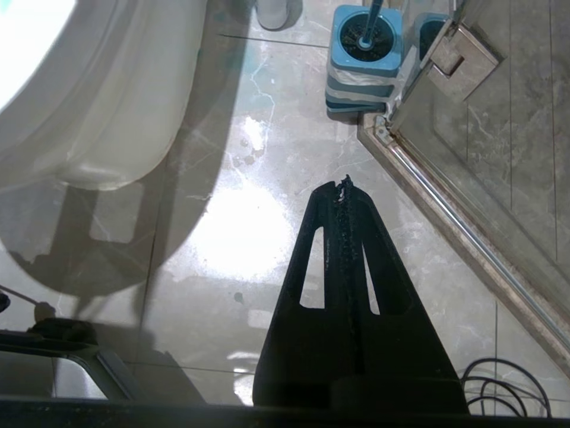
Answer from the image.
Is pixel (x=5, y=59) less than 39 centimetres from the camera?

yes

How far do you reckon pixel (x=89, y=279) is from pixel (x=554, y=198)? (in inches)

My estimate is 27.0 inches.

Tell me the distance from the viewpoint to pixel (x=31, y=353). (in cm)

Its depth is about 39.1 centimetres.

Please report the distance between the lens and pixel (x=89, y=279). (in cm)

I'd say 63.9 centimetres.

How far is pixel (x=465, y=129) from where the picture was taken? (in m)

0.481 metres.

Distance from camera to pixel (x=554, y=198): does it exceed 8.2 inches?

yes

